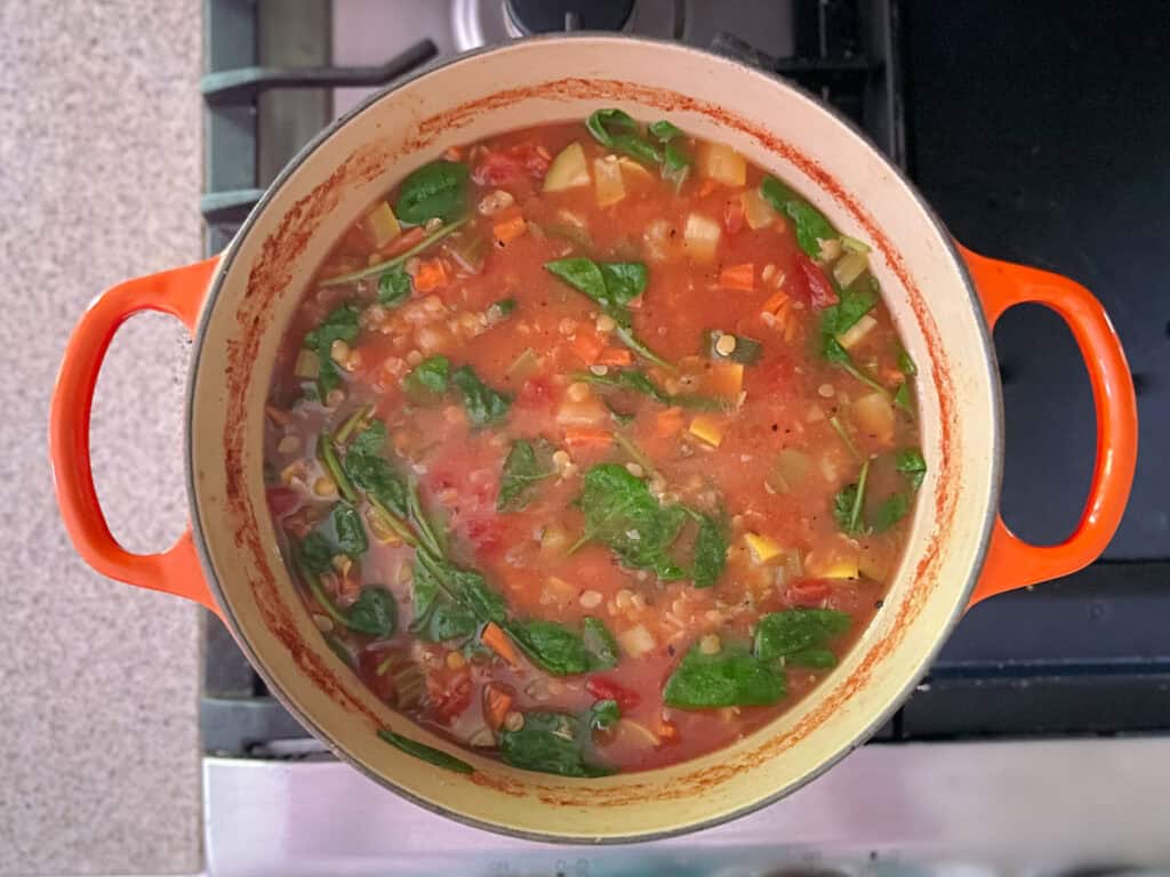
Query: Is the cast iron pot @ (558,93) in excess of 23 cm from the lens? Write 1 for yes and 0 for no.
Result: 1
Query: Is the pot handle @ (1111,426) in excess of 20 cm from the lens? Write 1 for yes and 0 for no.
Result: 1
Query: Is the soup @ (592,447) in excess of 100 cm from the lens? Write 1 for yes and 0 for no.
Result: 0
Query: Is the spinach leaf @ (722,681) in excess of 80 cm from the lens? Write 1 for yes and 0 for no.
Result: 0
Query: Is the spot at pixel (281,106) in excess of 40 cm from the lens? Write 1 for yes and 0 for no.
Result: 1
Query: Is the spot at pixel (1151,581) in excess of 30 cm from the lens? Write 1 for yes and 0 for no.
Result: 1
